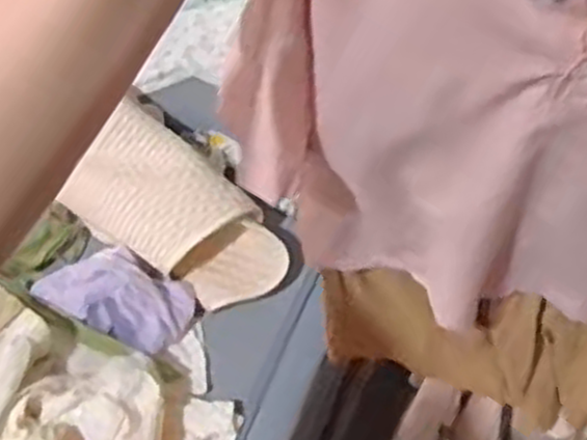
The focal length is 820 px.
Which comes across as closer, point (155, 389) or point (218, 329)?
point (155, 389)

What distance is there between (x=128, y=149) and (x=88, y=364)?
10.70 inches

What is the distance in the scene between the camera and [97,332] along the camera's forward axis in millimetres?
1043

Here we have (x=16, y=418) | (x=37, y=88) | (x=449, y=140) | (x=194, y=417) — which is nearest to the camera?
(x=37, y=88)

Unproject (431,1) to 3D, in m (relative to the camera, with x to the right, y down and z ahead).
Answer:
(0.068, -0.107, 0.391)

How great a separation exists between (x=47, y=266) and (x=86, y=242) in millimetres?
65

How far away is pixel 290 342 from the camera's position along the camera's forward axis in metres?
1.051

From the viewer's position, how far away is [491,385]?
2.783 ft

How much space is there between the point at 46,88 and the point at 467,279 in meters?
0.348

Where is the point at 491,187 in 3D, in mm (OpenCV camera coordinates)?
(121, -21, 497)

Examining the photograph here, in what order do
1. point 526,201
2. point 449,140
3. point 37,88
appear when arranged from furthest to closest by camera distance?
point 526,201, point 449,140, point 37,88

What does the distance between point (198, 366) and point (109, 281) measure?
155 millimetres

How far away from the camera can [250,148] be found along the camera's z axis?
0.480 metres

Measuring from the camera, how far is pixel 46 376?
96.0 centimetres

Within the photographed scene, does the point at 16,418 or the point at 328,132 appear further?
the point at 16,418

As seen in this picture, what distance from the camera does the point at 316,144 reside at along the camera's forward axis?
1.702 ft

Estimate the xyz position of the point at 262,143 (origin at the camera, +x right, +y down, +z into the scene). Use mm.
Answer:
(-17, -45, 478)

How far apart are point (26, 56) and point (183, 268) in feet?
2.378

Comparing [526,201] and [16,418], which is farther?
[16,418]

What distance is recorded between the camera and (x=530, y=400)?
0.813 metres

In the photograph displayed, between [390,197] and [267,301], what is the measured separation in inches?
20.98

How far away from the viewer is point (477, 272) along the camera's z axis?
0.592 m

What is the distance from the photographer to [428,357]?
833mm
